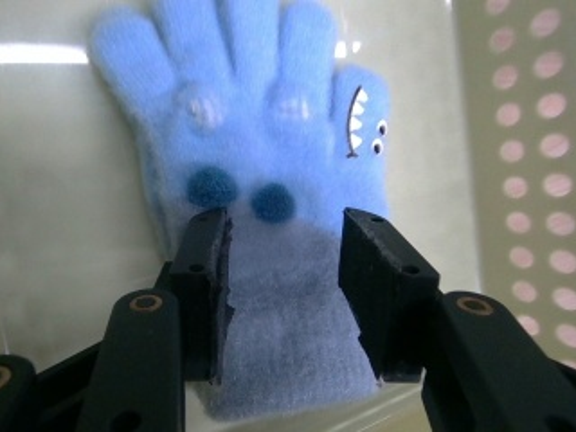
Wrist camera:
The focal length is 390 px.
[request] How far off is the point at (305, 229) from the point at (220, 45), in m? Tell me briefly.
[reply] The 3D distance between the point at (220, 45) and the point at (305, 229) comes to 0.061 m.
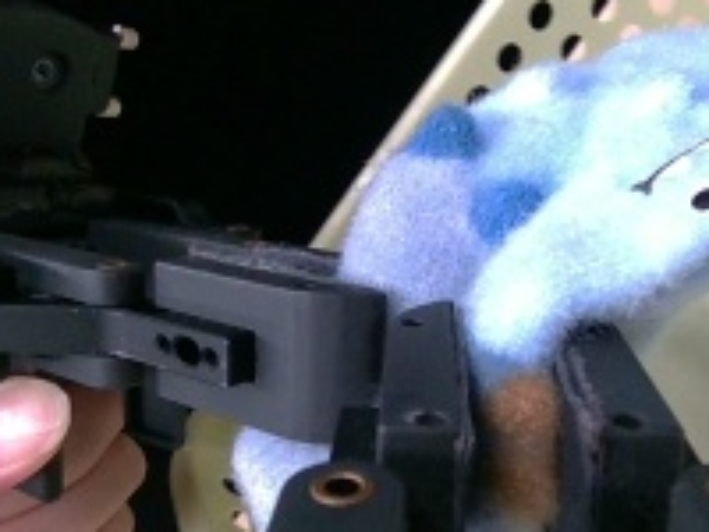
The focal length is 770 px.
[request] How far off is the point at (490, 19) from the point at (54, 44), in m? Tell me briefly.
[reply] The 3D distance between the point at (54, 44) and the point at (490, 19) comes to 0.115 m.
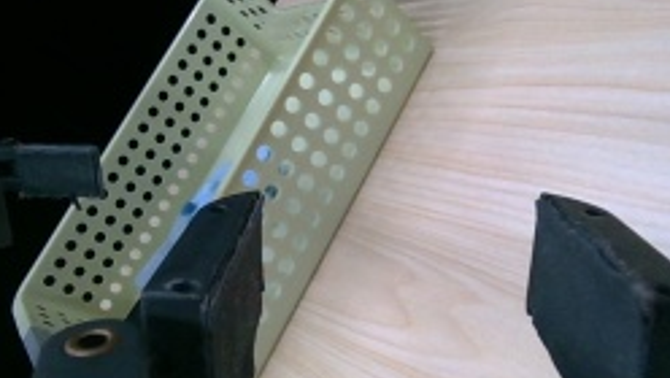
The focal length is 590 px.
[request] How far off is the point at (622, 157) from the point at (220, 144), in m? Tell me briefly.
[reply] The 3D distance between the point at (220, 144) and the point at (622, 157) comes to 0.338 m.
